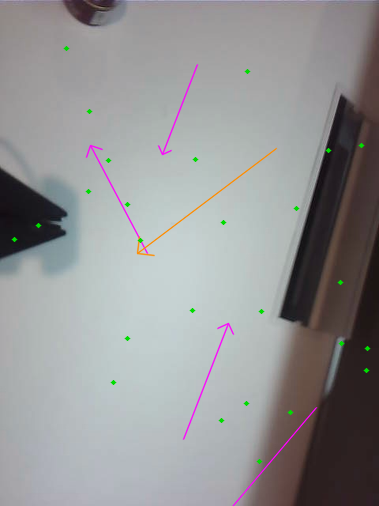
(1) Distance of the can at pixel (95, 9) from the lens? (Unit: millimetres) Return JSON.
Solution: {"value_mm": 345}
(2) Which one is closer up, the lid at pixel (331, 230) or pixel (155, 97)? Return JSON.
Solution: {"value": "pixel (155, 97)"}
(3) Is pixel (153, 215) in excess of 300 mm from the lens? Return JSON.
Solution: {"value": true}
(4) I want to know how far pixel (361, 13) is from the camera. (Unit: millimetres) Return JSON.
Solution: {"value_mm": 602}
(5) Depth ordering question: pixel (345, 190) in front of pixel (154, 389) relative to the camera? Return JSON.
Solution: {"value": false}
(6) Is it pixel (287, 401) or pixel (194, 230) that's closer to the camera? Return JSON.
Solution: {"value": "pixel (194, 230)"}
